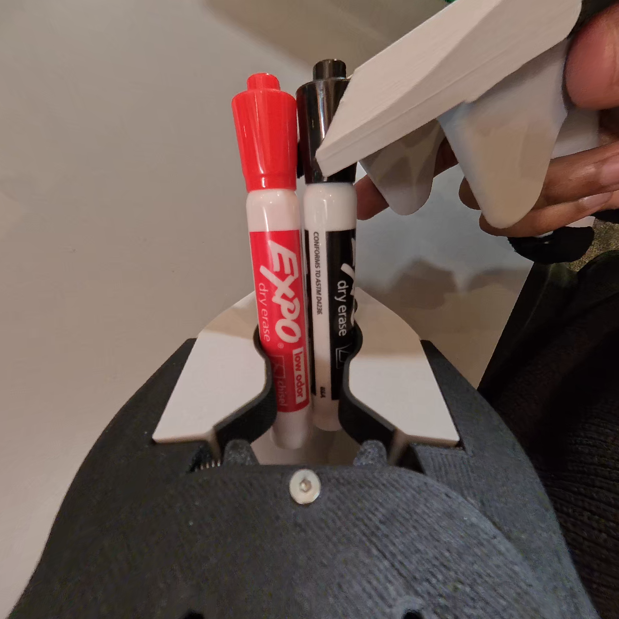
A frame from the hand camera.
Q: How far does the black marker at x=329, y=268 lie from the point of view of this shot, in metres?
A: 0.080 m.
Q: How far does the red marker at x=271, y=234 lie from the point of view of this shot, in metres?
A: 0.075 m.
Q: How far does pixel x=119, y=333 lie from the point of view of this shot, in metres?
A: 0.162 m.
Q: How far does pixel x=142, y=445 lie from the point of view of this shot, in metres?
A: 0.061 m.
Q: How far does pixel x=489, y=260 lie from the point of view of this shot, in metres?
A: 0.194 m.
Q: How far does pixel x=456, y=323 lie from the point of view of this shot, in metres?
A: 0.184 m.
